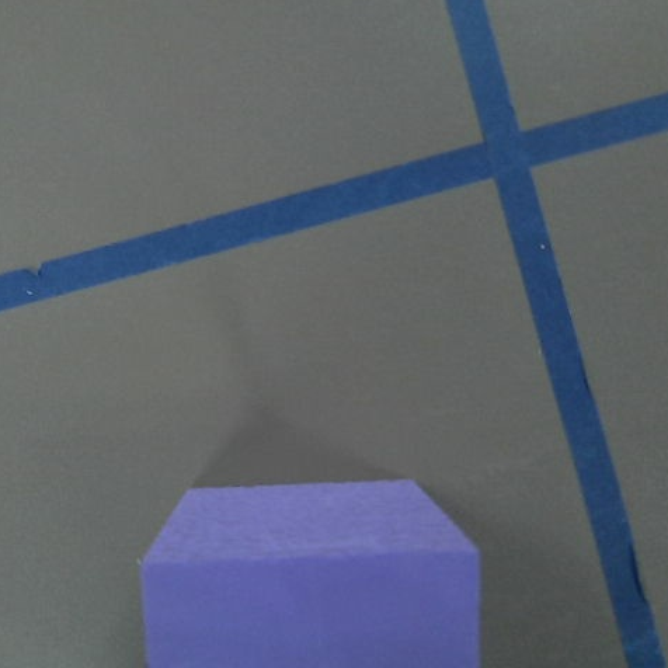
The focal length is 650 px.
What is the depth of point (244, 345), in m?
0.181
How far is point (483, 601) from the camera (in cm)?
17.8
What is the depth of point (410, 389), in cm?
17.9
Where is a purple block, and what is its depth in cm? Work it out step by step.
Pixel: (336, 576)
Edges: (142, 573), (479, 573)
Size in the image = 479 - 142 = 337 px
Actual size ≈ 5.8 cm
Depth = focal length × actual size / size in the image = 650 × 5.8 / 337 = 11.2 cm
